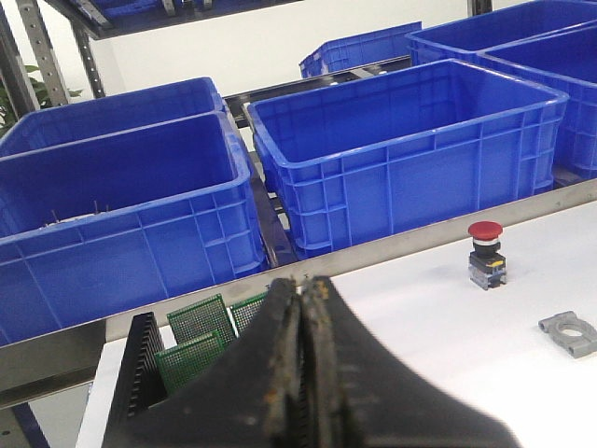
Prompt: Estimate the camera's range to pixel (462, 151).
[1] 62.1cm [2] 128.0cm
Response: 1

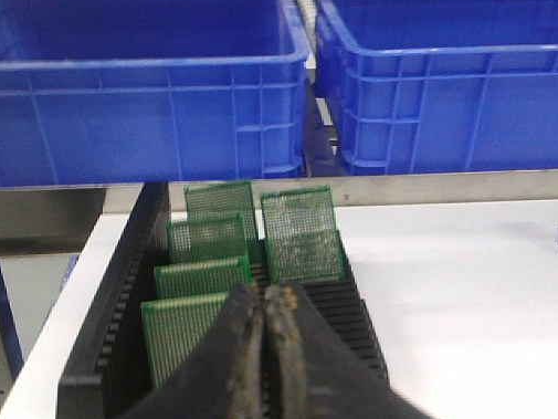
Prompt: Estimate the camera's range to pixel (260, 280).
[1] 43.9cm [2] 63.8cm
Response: 1

